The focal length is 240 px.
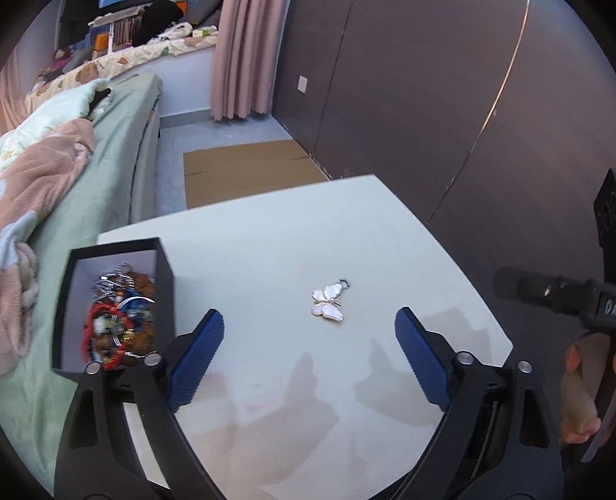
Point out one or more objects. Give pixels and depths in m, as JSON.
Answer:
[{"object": "pale butterfly pendant", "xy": [328, 302], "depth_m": 0.231}, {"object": "white table", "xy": [270, 239], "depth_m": 0.272}, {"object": "black open-topped box", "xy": [164, 269], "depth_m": 0.179}]

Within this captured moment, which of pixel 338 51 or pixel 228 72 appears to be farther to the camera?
pixel 228 72

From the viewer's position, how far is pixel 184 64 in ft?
3.398

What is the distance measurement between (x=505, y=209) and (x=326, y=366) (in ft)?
1.990

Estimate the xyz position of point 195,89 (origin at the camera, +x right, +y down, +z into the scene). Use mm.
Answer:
(-773, -1077, 1218)

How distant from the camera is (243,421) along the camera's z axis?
0.146 metres

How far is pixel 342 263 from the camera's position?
26.9cm

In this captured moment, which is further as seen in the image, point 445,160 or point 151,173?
point 151,173

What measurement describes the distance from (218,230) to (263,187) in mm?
820

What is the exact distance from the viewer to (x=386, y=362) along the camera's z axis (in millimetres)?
201

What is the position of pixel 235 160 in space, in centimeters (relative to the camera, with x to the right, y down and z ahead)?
(-38.1, -45.5, 115.0)

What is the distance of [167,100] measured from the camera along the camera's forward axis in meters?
1.173

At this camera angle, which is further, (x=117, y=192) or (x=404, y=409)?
(x=117, y=192)

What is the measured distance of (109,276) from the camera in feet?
0.561

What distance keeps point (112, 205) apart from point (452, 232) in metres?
0.855

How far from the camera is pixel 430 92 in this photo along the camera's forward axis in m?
0.547

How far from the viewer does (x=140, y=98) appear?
60.5cm

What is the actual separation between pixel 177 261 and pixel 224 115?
5.013 feet
